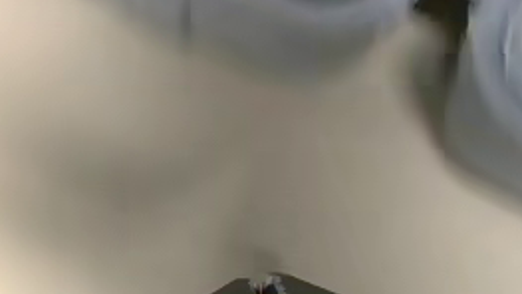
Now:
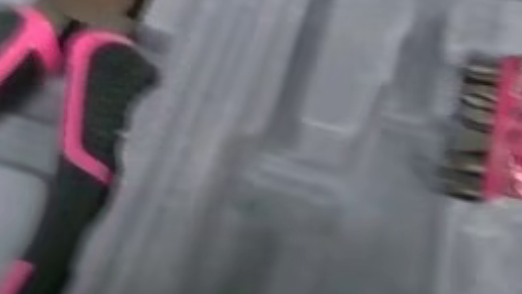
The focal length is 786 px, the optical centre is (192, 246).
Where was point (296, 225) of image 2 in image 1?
out of view
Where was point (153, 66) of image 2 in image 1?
out of view
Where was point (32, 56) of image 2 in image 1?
out of view
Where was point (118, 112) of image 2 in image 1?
out of view
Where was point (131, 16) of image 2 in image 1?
out of view
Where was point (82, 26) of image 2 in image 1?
out of view
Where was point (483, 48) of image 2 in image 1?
out of view
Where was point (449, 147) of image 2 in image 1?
out of view
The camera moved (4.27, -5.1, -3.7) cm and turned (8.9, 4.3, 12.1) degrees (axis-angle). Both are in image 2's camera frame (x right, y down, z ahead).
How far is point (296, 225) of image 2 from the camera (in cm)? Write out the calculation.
Same point in image 1: out of view, so can't triangulate
Estimated depth ≈ 18.5 cm
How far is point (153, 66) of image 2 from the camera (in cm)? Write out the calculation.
Same point in image 1: out of view, so can't triangulate
Estimated depth ≈ 20.0 cm
